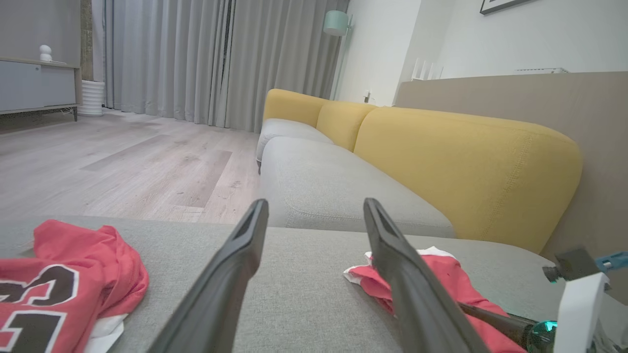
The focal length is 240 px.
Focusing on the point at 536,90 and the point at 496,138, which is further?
the point at 536,90

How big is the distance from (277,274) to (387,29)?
2.405m

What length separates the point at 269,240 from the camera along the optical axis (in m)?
0.365

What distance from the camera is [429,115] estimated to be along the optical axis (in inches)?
41.94

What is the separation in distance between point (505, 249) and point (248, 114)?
3364 mm

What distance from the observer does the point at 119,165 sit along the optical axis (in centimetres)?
141.0

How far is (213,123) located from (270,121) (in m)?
1.485

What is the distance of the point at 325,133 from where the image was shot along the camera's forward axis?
2301mm

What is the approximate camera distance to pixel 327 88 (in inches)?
137.80

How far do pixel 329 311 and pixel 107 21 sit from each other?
13.143 feet

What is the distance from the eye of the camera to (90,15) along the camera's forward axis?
7.074 ft

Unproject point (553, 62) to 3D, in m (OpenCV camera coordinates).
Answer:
(1.115, -0.586, 1.052)

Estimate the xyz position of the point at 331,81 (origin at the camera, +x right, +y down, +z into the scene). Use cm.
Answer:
(25.8, -155.7, 347.9)

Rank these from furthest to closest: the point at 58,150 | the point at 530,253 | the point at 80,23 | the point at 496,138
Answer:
the point at 80,23
the point at 58,150
the point at 496,138
the point at 530,253

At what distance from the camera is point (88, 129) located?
6.477 feet

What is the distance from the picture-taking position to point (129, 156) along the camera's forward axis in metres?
1.582

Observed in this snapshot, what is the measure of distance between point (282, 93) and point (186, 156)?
1298mm

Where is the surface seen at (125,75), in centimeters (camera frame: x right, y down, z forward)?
(-234.0, -139.4, 287.5)

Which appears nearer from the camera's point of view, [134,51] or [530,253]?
[530,253]

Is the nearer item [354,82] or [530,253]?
[530,253]

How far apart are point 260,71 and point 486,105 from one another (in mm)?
2892

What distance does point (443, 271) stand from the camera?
0.299 meters

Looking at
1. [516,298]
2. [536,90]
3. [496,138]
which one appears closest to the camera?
[516,298]
